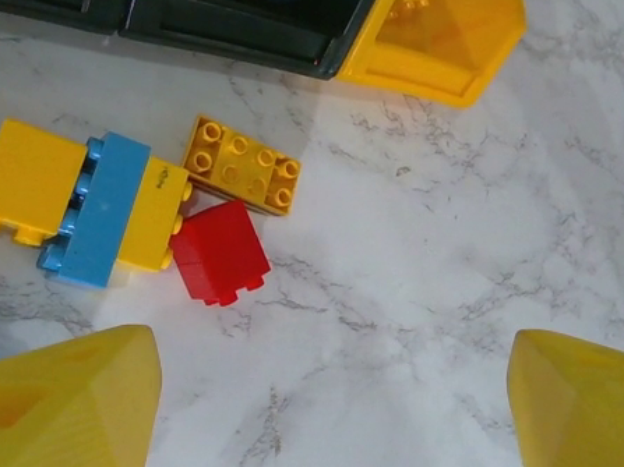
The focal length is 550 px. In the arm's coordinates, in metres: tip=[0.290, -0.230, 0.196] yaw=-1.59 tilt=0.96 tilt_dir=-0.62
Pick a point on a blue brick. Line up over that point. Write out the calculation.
Blue brick: pixel (101, 209)
Spot straight below the gripper: (72, 326)
Offset right in the image ≈ -0.002 m
Offset up in the image ≈ 0.047 m
Image right, in the arm's axes = (cos(yaw), sin(yaw)) = (cos(-1.59), sin(-1.59)) = (-0.019, -1.000)
Image up, in the arm's axes = (-sin(yaw), cos(yaw)) = (1.000, -0.019)
Move = offset right × image right + offset up × image up = -0.002 × (-0.019, -1.000) + 0.047 × (1.000, -0.019) = (0.047, 0.001) m
Target = tip + move = (0.290, -0.230) + (0.047, 0.001) = (0.337, -0.229) m
Distance to move = √(0.047² + 0.001²) = 0.047 m
Lined up already (within 0.02 m)? 0.047 ≥ 0.02, so no
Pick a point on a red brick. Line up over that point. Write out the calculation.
Red brick: pixel (219, 251)
Spot straight below the gripper: (72, 326)
Offset right in the image ≈ 0.052 m
Offset up in the image ≈ 0.034 m
Image right, in the arm's axes = (cos(yaw), sin(yaw)) = (cos(-1.59), sin(-1.59)) = (-0.019, -1.000)
Image up, in the arm's axes = (-sin(yaw), cos(yaw)) = (1.000, -0.019)
Move = offset right × image right + offset up × image up = 0.052 × (-0.019, -1.000) + 0.034 × (1.000, -0.019) = (0.033, -0.053) m
Target = tip + move = (0.290, -0.230) + (0.033, -0.053) = (0.323, -0.283) m
Distance to move = √(0.033² + (-0.053)²) = 0.062 m
Lined up already (within 0.02 m)? 0.062 ≥ 0.02, so no
